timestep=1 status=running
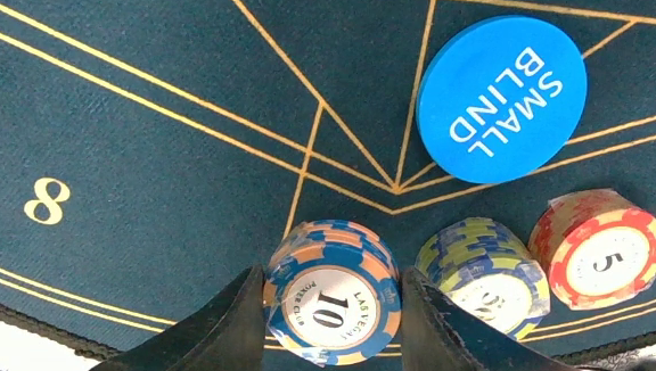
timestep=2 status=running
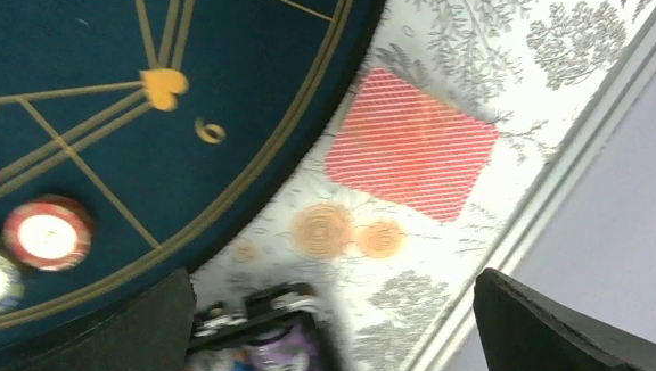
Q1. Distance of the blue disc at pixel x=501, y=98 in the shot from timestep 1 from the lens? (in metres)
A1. 0.143 m

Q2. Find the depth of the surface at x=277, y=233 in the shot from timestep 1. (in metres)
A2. 0.165 m

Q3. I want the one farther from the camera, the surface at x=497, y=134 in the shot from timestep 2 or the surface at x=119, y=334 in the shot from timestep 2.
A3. the surface at x=497, y=134 in the shot from timestep 2

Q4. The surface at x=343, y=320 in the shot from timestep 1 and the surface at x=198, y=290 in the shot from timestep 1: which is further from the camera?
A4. the surface at x=198, y=290 in the shot from timestep 1

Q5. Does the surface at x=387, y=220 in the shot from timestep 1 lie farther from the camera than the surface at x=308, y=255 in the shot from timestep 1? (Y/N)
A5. Y

